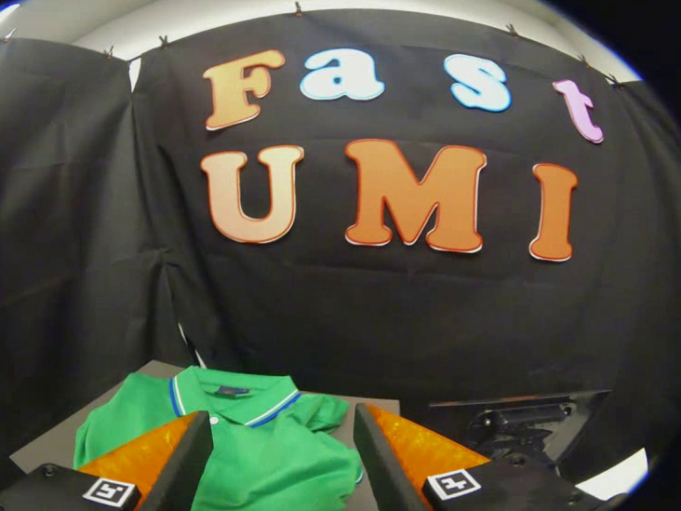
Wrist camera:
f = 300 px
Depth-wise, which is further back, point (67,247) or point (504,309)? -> Point (504,309).
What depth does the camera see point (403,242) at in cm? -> 80 cm.
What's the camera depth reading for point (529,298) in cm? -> 77 cm.
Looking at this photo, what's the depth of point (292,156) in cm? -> 79 cm.
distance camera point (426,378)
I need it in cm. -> 84 cm.
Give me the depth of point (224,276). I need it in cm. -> 90 cm.
